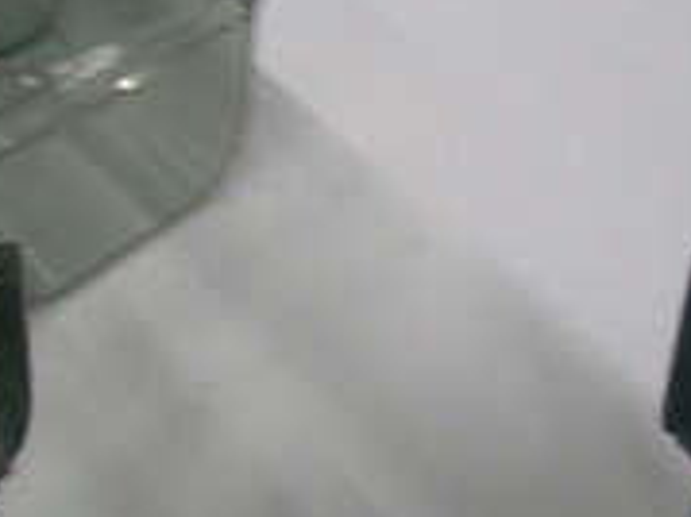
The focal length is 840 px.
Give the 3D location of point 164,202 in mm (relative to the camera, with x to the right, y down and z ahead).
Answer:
(-37, -11, 168)

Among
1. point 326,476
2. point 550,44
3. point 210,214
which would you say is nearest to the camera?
point 326,476

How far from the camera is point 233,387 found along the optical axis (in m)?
0.149

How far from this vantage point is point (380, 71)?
19.8cm

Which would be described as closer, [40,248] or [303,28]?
[40,248]

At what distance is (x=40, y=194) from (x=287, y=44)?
0.230 ft

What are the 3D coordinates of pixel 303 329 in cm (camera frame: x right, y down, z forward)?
(-0.8, 1.3, 15.8)

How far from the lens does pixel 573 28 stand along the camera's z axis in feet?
0.708

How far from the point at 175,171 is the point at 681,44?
13.2 centimetres

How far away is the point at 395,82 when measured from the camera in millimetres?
197

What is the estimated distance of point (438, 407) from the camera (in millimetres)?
152

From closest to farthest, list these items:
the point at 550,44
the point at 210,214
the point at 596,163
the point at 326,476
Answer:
the point at 326,476 < the point at 210,214 < the point at 596,163 < the point at 550,44

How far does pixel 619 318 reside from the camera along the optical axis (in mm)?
169

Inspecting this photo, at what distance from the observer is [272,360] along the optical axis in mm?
153

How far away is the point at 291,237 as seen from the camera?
0.169m

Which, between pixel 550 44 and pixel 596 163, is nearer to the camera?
pixel 596 163

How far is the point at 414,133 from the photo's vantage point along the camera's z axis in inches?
7.43

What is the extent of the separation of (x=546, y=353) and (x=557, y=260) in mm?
22

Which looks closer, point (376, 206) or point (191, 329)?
point (191, 329)

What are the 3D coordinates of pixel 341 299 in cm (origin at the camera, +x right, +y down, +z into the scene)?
(-0.1, 0.8, 16.2)

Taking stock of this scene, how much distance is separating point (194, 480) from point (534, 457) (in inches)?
2.32

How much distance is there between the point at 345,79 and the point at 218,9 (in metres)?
0.058

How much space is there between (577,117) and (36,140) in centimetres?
12.1
